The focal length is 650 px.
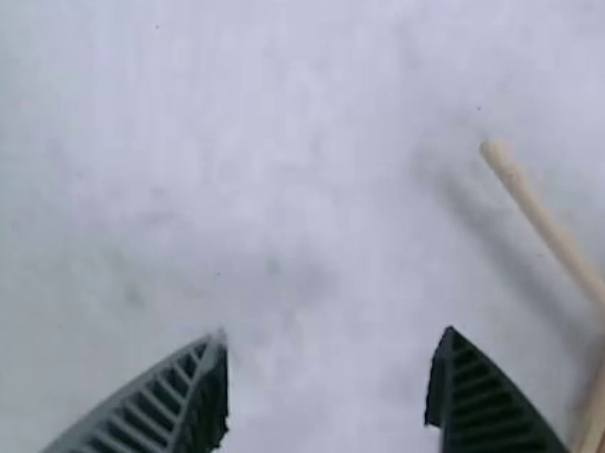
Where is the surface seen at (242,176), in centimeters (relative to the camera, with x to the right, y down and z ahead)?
(-1.5, -1.2, 15.9)

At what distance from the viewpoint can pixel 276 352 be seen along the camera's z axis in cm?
15.8

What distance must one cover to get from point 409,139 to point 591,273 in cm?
5.2

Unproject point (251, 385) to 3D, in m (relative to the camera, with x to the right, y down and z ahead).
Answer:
(-0.012, 0.038, 0.157)

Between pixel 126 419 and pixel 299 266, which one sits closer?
pixel 126 419

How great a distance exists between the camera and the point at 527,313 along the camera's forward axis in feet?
0.520

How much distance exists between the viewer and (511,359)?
0.519 feet

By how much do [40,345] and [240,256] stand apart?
0.178 feet

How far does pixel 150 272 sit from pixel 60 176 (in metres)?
0.033

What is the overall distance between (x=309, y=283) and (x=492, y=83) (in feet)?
0.214

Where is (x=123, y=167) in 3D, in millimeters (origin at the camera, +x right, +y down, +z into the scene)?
(-45, -15, 159)

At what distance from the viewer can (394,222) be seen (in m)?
0.159

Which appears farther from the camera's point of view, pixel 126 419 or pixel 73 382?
pixel 73 382

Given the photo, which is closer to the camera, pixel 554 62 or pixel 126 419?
pixel 126 419

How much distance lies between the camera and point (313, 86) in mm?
161

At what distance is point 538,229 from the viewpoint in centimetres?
15.9

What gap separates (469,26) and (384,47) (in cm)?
2.1

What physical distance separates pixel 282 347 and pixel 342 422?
22mm

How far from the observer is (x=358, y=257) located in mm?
159

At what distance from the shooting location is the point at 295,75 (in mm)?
161

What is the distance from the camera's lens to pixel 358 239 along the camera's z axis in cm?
15.9
